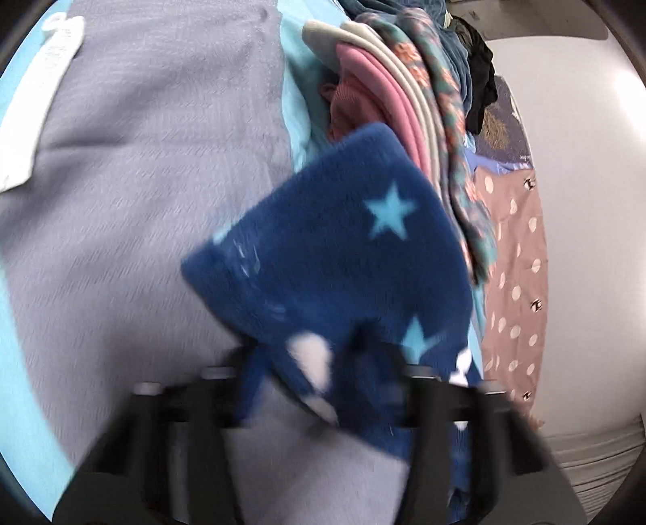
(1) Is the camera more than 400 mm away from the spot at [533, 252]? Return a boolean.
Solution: True
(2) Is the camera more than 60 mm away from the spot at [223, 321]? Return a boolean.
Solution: True
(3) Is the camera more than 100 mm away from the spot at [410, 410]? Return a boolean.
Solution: False
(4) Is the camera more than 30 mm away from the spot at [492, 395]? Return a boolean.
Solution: True
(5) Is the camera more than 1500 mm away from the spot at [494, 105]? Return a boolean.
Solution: False
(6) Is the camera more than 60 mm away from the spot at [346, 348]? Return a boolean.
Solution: True
